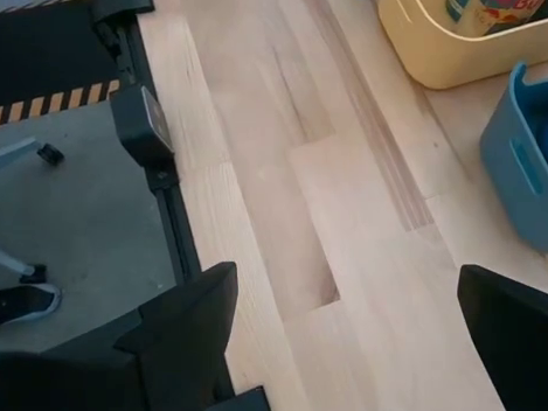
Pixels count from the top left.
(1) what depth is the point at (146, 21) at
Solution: ~37.8 cm
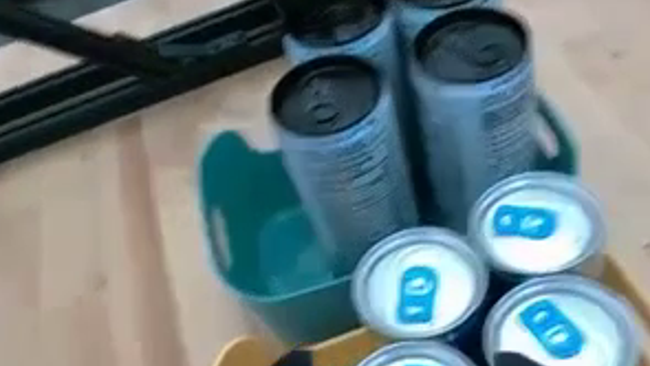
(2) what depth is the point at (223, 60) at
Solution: ~62.2 cm
